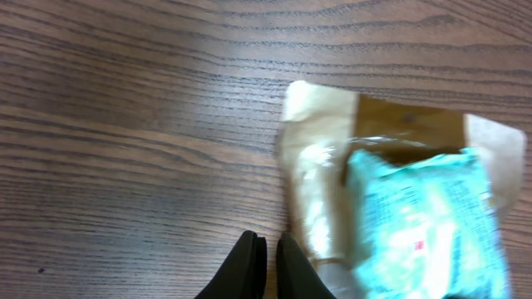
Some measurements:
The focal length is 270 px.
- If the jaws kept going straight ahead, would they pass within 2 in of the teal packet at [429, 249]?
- No
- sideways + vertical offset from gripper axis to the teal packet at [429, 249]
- 3.6 in to the right, 1.7 in down
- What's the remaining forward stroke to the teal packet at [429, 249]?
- Approximately 1.5 in
